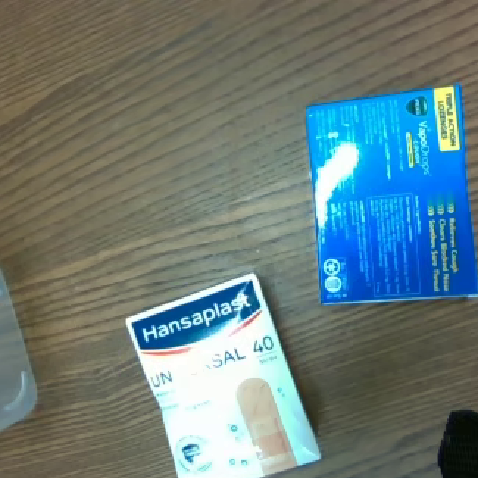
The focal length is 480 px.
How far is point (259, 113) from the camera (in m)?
0.301
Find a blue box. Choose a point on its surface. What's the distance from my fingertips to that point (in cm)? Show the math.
Where the fingertips would meet: pixel (206, 438), depth ≈ 9.5 cm
Blue box: pixel (396, 252), depth ≈ 25.5 cm
Ahead = object depth − fingertip depth = 25.5 − 9.5 = 16.0 cm
Right of the fingertips ≈ 10.1 cm
Down from the fingertips ≈ -4.0 cm
Distance = √(ahead² + right² + down²) = √(16.0² + 10.1² + (-4.0)²) = 19.3 cm
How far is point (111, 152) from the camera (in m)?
0.321
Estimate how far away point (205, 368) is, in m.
0.263
